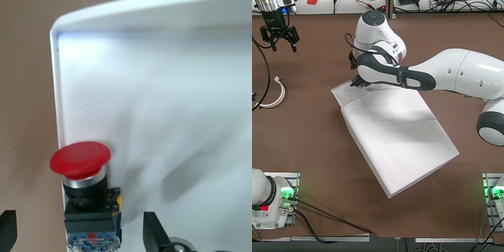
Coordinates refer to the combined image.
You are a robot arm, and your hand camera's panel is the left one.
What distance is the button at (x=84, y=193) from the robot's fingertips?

1.1 inches.

